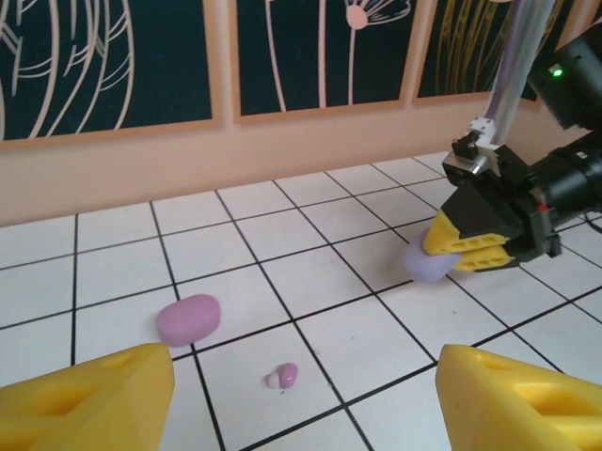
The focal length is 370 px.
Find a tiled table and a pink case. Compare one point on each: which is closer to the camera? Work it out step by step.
Tiled table: pixel (309, 272), depth ~ 44.0 cm
Pink case: pixel (188, 319), depth ~ 34.1 cm
Comparison: 34.1 < 44.0
Closer to the camera: pink case
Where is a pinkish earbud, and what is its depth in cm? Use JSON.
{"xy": [285, 376], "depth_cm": 31.0}
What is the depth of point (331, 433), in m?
0.284
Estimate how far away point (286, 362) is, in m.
0.336
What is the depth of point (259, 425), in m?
0.287
